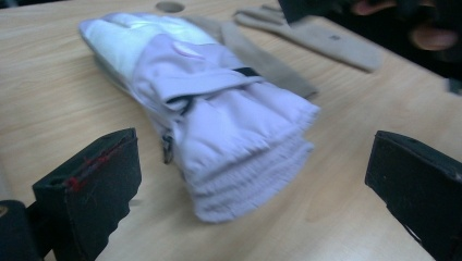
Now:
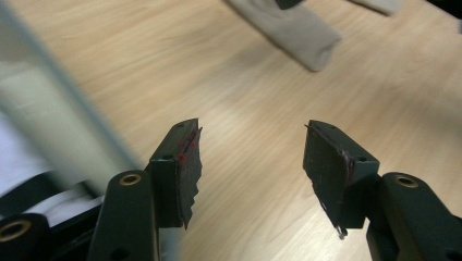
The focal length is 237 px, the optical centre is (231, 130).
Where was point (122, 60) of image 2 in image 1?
[78, 104]
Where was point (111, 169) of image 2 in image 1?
hidden
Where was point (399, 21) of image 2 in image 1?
[381, 78]
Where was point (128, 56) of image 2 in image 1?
[85, 100]
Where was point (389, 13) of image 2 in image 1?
[370, 70]
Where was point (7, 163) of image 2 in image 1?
out of view
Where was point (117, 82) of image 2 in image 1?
[64, 126]
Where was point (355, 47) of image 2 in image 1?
[334, 100]
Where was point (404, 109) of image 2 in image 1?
hidden
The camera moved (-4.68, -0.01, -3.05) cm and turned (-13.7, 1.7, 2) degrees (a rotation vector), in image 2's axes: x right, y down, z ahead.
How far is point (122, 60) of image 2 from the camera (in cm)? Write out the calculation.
Same point in image 1: (78, 104)
Lens distortion: small
Without the rotation = (78, 104) rotated by (13.7, -1.7, -2) degrees = (57, 49)
Disparity in x = 57 - 122 = -65 px
Pixels from centre = 57 - 231 = -174 px
Depth = (focal length * move right - pixels from centre * move ahead) / disparity = (237 * (-4.68) - (-174) * (-3.05)) / (-65) = (-1109.16 - 530.7) / (-65) = -1639.86 / (-65) = 25.2 cm
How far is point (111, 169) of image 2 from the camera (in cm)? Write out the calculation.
Same point in image 1: hidden, so can't triangulate
Depth by eye ~ 19.2 cm
